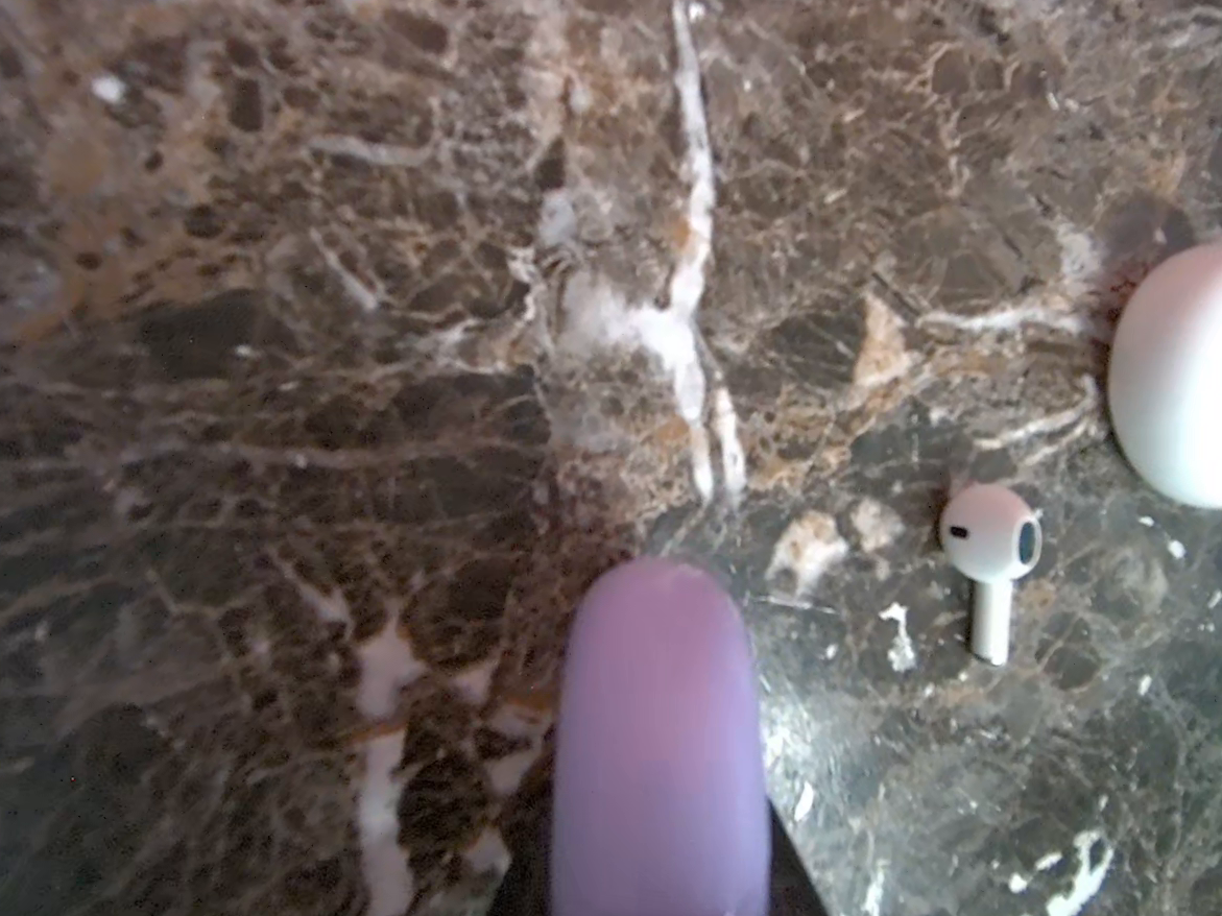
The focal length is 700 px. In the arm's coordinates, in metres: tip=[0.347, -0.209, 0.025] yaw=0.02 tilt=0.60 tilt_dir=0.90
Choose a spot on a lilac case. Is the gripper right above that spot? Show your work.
Lilac case: at (656, 747)
Spot straight below the gripper: (642, 836)
Error right in the picture ≈ -0.007 m
Error up in the picture ≈ 0.020 m
Picture right, in the arm's axes = (cos(yaw), sin(yaw)) = (cos(0.02), sin(0.02)) = (1.000, 0.020)
Picture up, in the arm's axes = (-sin(yaw), cos(yaw)) = (-0.020, 1.000)
Move = error right × picture right + error up × picture up = -0.007 × (1.000, 0.020) + 0.020 × (-0.020, 1.000) = (-0.007, 0.020) m
New position = tip + move = (0.347, -0.209) + (-0.007, 0.020) = (0.340, -0.189) m
Length of the move = √((-0.007)² + 0.020²) = 0.021 m
Lined up (within 0.02 m)? 0.021 ≥ 0.02, so no
